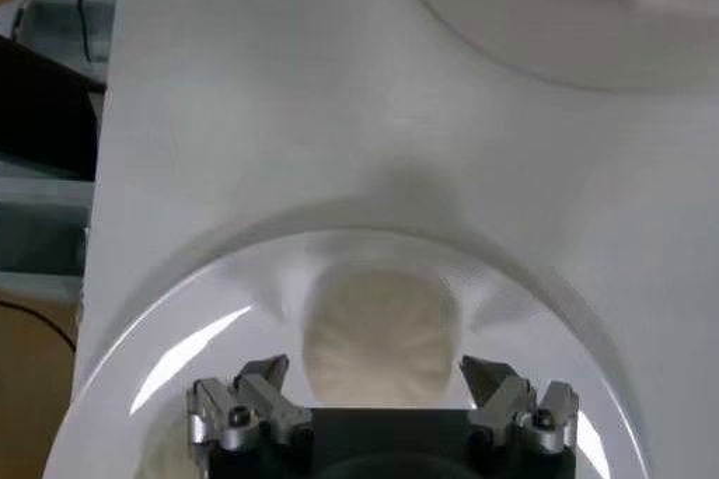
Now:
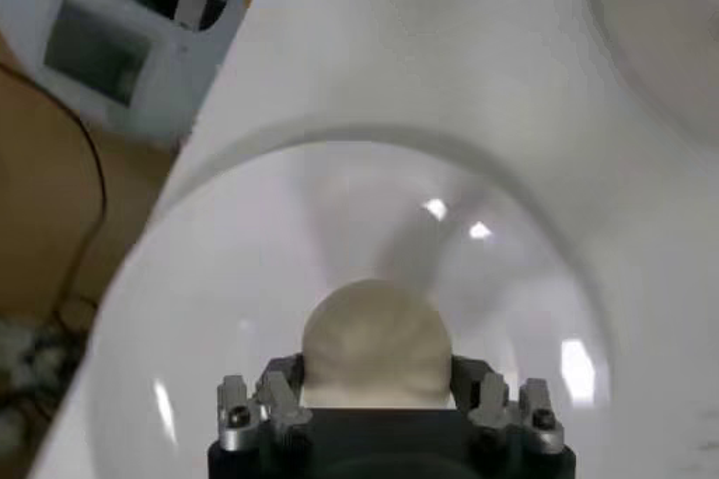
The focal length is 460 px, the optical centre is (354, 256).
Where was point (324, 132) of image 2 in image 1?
[214, 243]
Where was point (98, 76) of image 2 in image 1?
[48, 257]
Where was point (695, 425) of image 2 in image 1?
out of view
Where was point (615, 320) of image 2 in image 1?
[606, 308]
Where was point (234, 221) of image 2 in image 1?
[151, 377]
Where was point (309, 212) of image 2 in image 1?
[225, 333]
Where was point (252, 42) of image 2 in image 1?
[111, 186]
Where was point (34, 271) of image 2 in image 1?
hidden
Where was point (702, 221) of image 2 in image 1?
[646, 167]
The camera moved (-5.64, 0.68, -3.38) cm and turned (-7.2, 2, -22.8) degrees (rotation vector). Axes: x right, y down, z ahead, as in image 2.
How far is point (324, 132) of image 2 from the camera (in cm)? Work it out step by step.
Same point in image 1: (214, 243)
Lens distortion: small
Without the rotation = (214, 243) rotated by (7.2, -2, 22.8) degrees = (222, 127)
Shift in x = 222 - 324 = -102 px
Pixels from centre = 222 - 354 = -132 px
Depth = (focal length * move right - pixels from centre * move ahead) / shift = (460 * (-5.64) - (-132) * (-3.38)) / (-102) = (-2594.4 - 446.16) / (-102) = -3040.56 / (-102) = 29.8 cm
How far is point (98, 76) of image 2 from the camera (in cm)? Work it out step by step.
Same point in image 1: (48, 257)
Lens distortion: small
Without the rotation = (48, 257) rotated by (7.2, -2, 22.8) degrees = (53, 71)
Shift in x = 53 - 98 = -45 px
Pixels from centre = 53 - 354 = -301 px
Depth = (focal length * move right - pixels from centre * move ahead) / shift = (460 * (-5.64) - (-301) * (-3.38)) / (-45) = (-2594.4 - 1017.38) / (-45) = -3611.78 / (-45) = 80.3 cm
